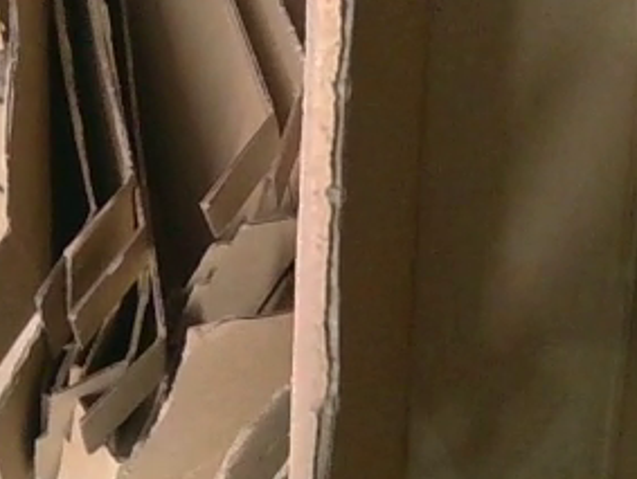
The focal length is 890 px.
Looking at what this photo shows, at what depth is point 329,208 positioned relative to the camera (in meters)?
0.082

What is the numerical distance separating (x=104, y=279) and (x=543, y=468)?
0.512ft

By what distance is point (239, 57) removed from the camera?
0.315 m

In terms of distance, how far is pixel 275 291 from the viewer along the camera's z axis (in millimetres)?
309

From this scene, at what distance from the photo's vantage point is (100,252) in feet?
0.960

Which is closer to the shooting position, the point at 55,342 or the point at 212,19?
the point at 55,342

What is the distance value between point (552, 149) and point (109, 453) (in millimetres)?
186

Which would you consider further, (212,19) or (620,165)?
(212,19)

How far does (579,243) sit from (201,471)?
16.4 centimetres

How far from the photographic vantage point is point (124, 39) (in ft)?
1.243

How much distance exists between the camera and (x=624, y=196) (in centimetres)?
19.5

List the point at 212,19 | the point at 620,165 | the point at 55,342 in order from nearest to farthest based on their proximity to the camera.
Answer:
the point at 620,165 < the point at 55,342 < the point at 212,19

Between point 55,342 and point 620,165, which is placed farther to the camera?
point 55,342

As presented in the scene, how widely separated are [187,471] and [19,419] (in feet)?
0.213

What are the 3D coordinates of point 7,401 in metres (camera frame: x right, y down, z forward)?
(-0.104, 0.054, 0.292)

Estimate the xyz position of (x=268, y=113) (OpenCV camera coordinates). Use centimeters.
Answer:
(-1.6, -4.1, 29.2)

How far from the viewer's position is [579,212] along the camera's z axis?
190mm

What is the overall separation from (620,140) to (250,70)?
149 millimetres

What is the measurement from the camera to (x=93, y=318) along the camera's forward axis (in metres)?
0.291

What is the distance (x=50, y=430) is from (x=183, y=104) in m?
0.143

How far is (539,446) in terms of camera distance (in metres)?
0.195

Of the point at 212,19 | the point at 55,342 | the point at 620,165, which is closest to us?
the point at 620,165

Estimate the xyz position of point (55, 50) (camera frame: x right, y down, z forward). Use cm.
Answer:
(-10.3, -7.4, 34.6)
